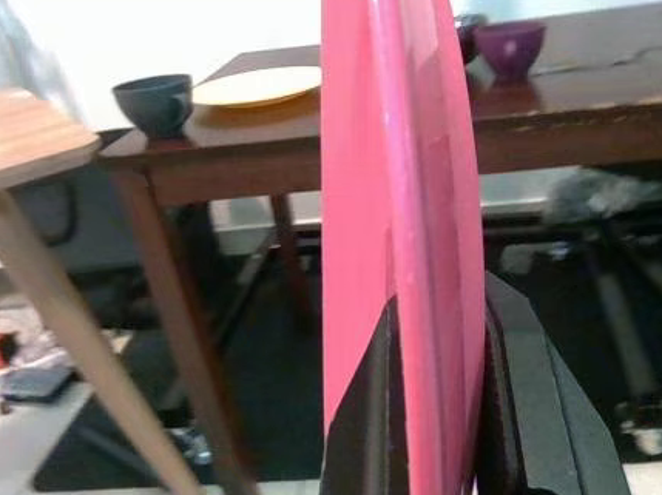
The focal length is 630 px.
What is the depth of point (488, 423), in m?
0.08
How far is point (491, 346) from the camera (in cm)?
8.3
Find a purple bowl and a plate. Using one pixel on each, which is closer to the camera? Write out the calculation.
Purple bowl: at (511, 45), depth ~ 78.8 cm
Plate: at (278, 84), depth ~ 89.0 cm
Comparison: 78.8 < 89.0
Closer to the camera: purple bowl
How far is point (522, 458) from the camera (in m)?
0.07
